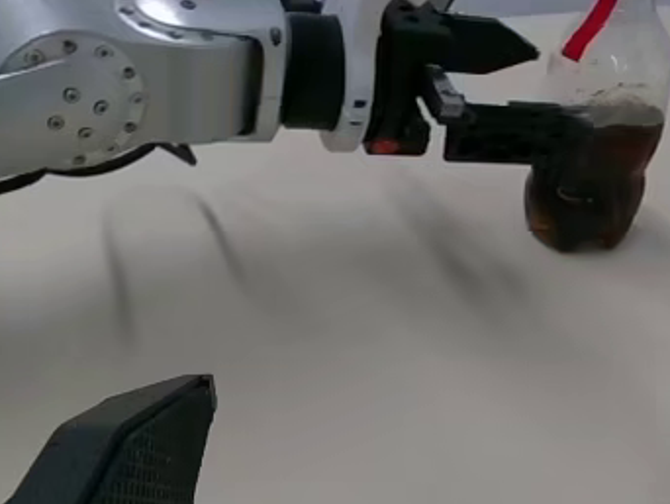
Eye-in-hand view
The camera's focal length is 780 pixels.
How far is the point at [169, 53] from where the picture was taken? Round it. 31cm
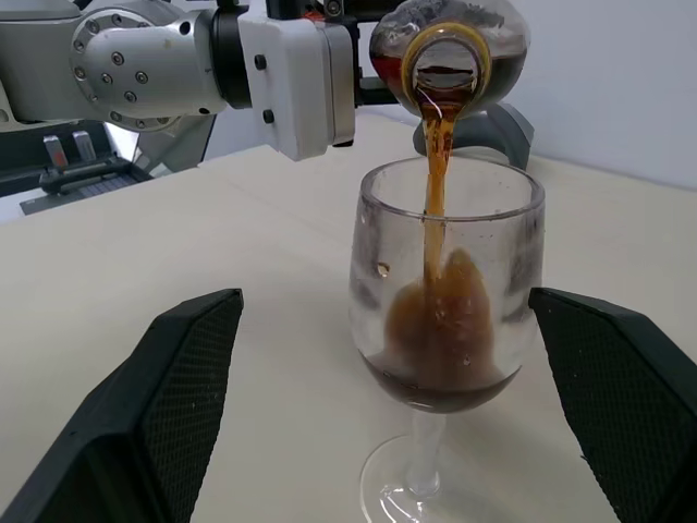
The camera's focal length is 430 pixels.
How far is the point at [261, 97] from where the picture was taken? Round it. 17cm
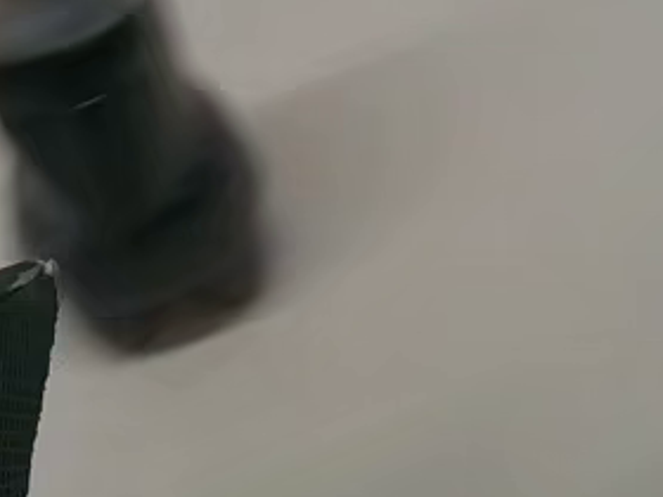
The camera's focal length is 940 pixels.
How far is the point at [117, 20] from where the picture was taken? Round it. 16cm
